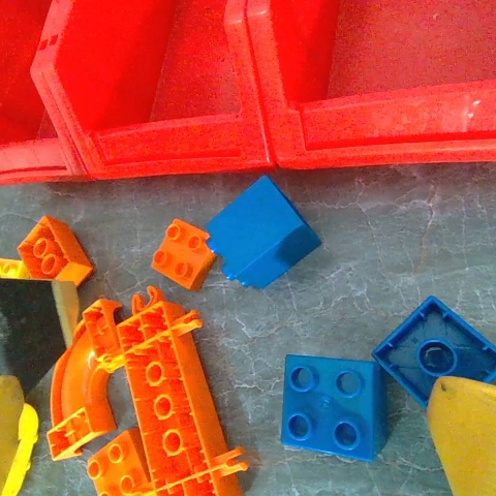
Q: After mirroring the image left-to-right, on which side of the gripper, right or left, would the blue cube at (433, 345) sit?
A: left
Q: Flicking between left and right images of a stereo camera here, which would appear to jump more: the small orange brick at (183, 257) or the blue cube at (433, 345)?
A: the blue cube
Q: If a sideways scanning beam hits the small orange brick at (183, 257) after the blue cube at (433, 345), is it travelling toward the right or left?
A: left
Q: Moving the small orange brick at (183, 257) only sideways to close the gap with the blue brick at (260, 237), does it go right or left?
A: right
Q: Sorting the blue cube at (433, 345) and the blue brick at (260, 237) by pixel row counted from the top, smallest first, which ends up first in the list: the blue brick at (260, 237) or the blue cube at (433, 345)?
A: the blue brick
